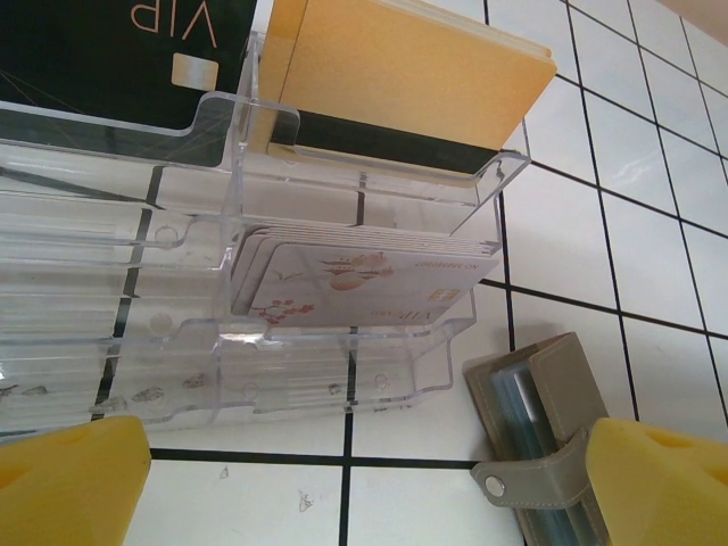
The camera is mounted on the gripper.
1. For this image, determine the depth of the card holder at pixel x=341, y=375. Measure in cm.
20.6 cm.
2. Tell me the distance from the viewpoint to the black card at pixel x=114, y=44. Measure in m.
0.106 m.
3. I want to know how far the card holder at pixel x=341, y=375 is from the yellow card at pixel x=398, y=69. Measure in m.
0.131 m.
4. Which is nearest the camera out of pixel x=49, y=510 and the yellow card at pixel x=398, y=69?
Pixel x=49, y=510.
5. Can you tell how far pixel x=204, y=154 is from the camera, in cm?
13.1 cm.
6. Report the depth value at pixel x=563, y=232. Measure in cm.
30.8 cm.
